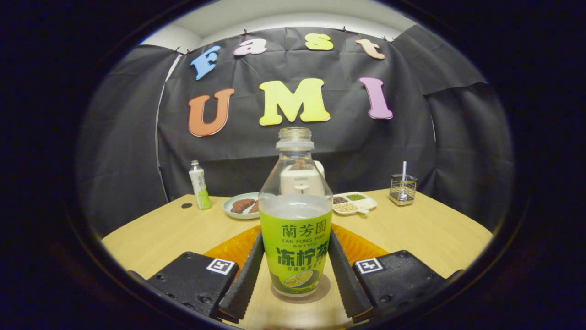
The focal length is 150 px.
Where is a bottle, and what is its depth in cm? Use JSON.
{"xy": [295, 193], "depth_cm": 10.5}
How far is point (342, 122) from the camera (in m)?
0.633
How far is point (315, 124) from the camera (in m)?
0.642
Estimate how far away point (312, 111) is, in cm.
63.8
